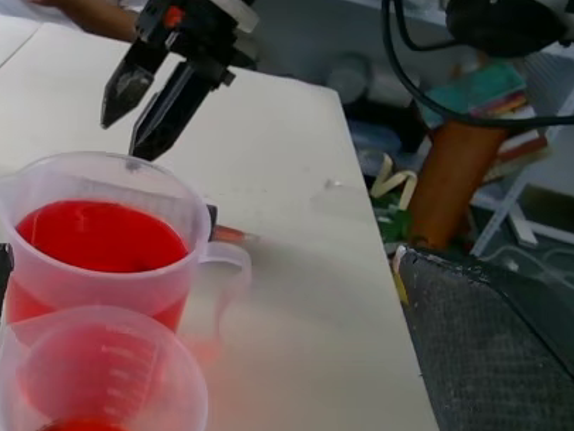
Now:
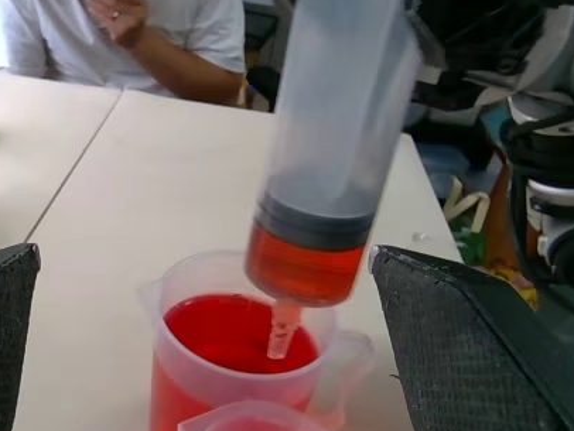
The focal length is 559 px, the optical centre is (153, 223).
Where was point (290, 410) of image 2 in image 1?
[149, 320]
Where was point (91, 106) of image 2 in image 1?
[5, 35]
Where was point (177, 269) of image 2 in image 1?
[40, 165]
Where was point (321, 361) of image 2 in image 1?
[187, 262]
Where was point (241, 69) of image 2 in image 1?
hidden
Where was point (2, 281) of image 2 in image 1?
on the gripper
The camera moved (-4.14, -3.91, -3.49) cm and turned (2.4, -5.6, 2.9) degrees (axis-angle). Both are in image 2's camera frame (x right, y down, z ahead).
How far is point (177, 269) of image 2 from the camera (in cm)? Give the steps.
Same point in image 1: (40, 165)
Lens distortion: small
Corrected for the turn = (40, 165) rotated by (-2.4, 5.6, -2.9) degrees = (94, 194)
Disparity in x = 94 − 177 = -83 px
Pixels from centre = 94 − 153 = -59 px
Depth = (focal length × move right − pixels from centre × move ahead) ÷ disparity = (559 × (-4.14) − (-59) × (-3.49)) ÷ (-83) = (-2314.26 − 205.91) ÷ (-83) = -2520.17 ÷ (-83) = 30.4 cm
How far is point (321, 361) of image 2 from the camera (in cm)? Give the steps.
Same point in image 1: (187, 262)
Lens distortion: small
Corrected for the turn = (187, 262) rotated by (-2.4, 5.6, -2.9) degrees = (245, 283)
Disparity in y = 283 − 361 = -78 px
Pixels from centre = 283 − 223 = 60 px
Depth = (focal length × move down − pixels from centre × move ahead) ÷ disparity = (559 × (-3.91) − 60 × (-3.49)) ÷ (-78) = (-2185.69 − (-209.4)) ÷ (-78) = -1976.29 ÷ (-78) = 25.3 cm
